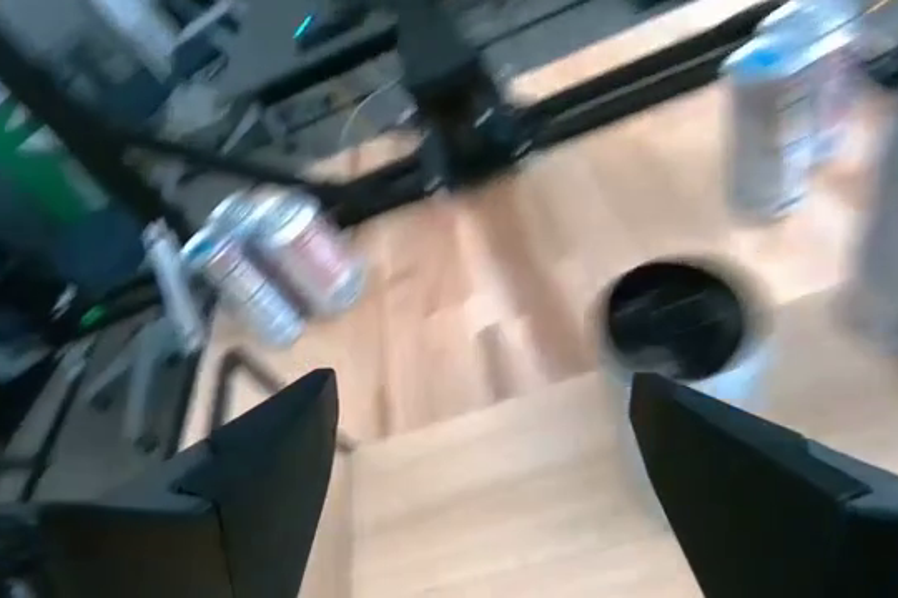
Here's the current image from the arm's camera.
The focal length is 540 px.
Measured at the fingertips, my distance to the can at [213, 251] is 44 centimetres.
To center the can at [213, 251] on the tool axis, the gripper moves 22 centimetres left and 7 centimetres down.
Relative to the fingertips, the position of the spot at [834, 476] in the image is lower.
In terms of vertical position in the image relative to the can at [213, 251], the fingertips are further down.
